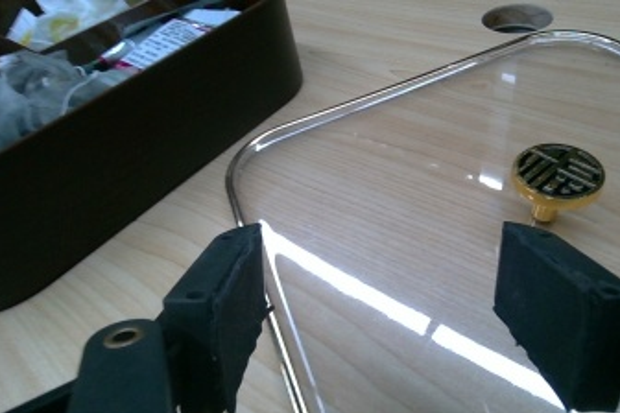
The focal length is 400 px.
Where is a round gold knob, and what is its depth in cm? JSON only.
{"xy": [558, 170], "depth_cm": 15.5}
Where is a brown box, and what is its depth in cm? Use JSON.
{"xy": [52, 196], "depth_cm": 17.8}
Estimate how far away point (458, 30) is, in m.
0.301
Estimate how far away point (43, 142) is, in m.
0.167
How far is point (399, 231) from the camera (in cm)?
18.4
